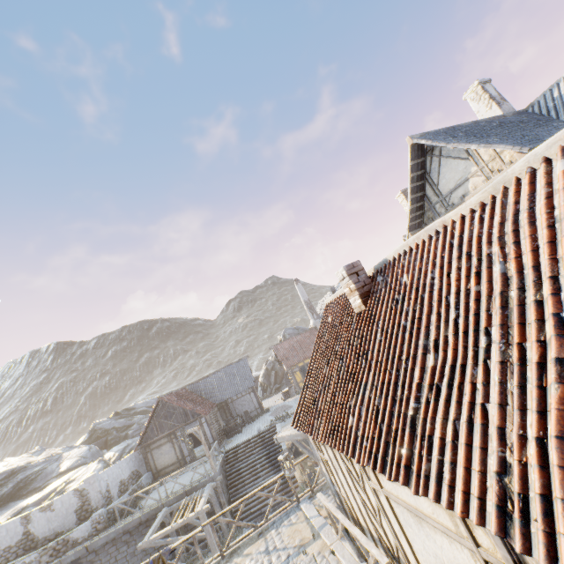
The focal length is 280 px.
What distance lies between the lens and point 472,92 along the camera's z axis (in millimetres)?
13656

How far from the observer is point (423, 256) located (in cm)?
543

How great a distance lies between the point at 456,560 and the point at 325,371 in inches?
178

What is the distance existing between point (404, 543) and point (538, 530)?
3.38 m

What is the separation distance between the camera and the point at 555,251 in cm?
300

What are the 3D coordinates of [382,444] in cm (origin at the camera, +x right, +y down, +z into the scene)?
(153, 249, 432)

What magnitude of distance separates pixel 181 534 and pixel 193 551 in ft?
3.66

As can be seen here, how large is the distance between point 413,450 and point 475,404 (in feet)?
3.74

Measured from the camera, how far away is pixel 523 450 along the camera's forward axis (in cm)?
257

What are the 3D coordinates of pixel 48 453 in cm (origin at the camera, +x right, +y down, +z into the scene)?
(-2591, 1898, 3123)

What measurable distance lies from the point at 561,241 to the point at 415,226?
31.7ft

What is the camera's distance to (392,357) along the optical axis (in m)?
5.01

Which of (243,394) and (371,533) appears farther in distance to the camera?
(243,394)

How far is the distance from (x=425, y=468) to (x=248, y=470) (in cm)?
2040

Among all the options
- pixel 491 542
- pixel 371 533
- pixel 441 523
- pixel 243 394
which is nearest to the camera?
pixel 491 542

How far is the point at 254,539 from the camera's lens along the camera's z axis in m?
9.38

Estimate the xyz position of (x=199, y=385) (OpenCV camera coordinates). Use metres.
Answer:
(-8.99, 11.30, 30.78)

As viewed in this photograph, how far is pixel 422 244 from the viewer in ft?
18.2

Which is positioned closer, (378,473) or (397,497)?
(397,497)

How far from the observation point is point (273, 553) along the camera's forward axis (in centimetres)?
828

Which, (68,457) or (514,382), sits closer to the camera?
(514,382)

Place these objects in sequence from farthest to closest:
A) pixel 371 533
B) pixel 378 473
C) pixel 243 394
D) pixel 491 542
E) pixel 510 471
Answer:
pixel 243 394, pixel 371 533, pixel 378 473, pixel 491 542, pixel 510 471

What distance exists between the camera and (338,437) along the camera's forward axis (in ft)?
18.5
